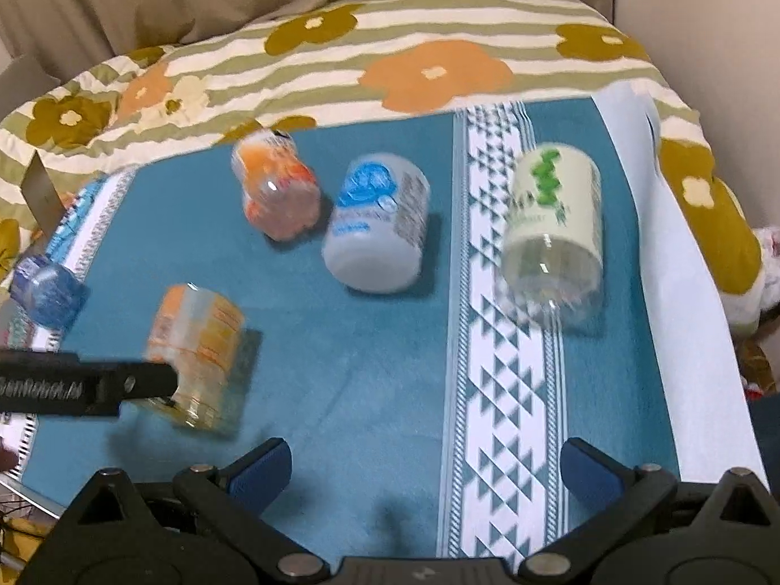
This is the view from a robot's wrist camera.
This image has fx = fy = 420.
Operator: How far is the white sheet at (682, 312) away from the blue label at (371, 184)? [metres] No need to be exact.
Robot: 0.20 metres.
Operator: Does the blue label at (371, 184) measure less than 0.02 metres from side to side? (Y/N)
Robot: N.
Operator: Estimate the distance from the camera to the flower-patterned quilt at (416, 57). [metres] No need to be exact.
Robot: 0.73 metres.
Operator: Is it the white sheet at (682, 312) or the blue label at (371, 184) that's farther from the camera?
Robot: The blue label.
